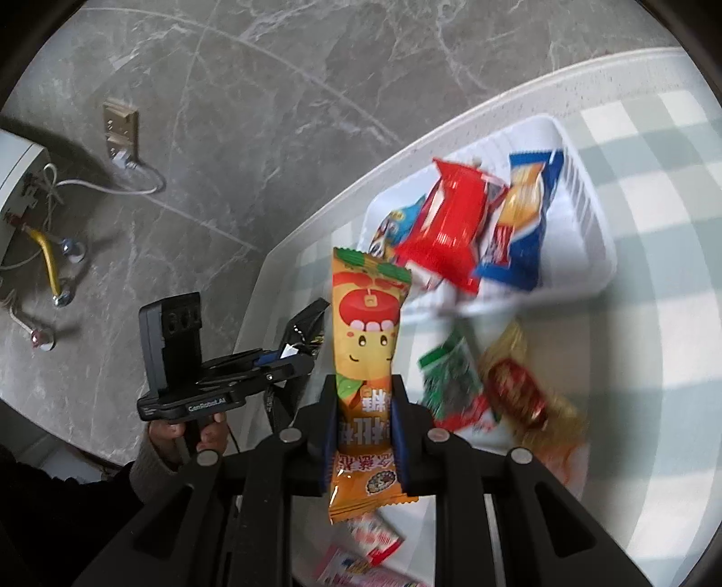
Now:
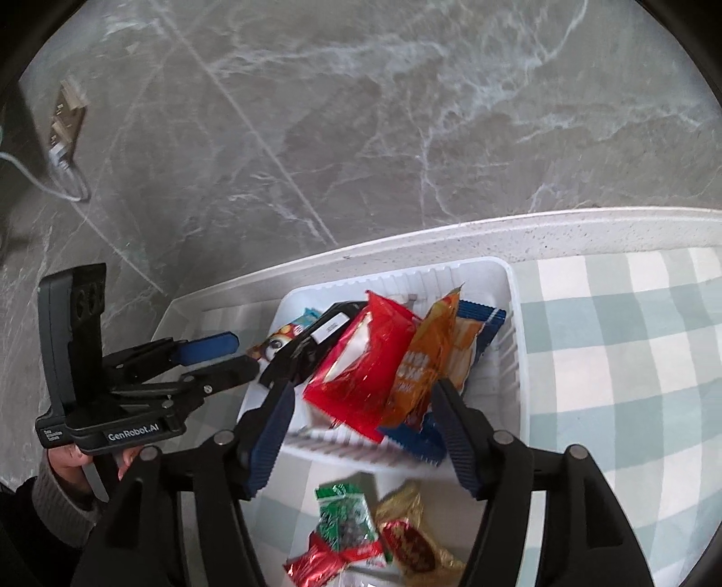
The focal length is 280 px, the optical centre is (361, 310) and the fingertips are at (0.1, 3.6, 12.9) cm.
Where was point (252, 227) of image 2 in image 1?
[323, 151]
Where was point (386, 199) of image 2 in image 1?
[429, 89]
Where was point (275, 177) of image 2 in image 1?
[329, 99]
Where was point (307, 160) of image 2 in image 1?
[351, 77]
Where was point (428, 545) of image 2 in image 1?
[536, 384]
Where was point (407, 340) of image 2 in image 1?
[479, 192]
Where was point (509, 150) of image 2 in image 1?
[507, 20]
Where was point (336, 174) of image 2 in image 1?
[379, 80]
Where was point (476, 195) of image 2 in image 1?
[501, 65]
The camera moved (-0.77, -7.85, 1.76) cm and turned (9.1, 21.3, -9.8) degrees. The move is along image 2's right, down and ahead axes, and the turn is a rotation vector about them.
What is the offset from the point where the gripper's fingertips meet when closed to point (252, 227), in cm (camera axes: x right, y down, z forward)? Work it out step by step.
Match in image 1: (323, 151)
Lens distortion: too large to triangulate
Depth: about 30.8 cm
Right of the camera: about -13.2 cm
Down from the camera: about -10.0 cm
Offset = (right, down, depth) - fingertips = (-13.2, -10.0, 30.8) - (0.1, 3.6, 12.9) = (-13.3, -13.6, 17.9) cm
Is that point where the fingertips would close? no
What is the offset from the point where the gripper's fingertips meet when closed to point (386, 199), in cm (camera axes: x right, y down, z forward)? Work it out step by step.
Match in image 1: (429, 89)
Lens distortion: too large to triangulate
Depth: about 24.4 cm
Right of the camera: about 2.2 cm
Down from the camera: about -10.3 cm
Offset = (right, down, depth) - fingertips = (2.2, -10.3, 24.4) - (0.1, 3.6, 12.9) = (2.1, -13.9, 11.5) cm
Is that point where the fingertips would close? no
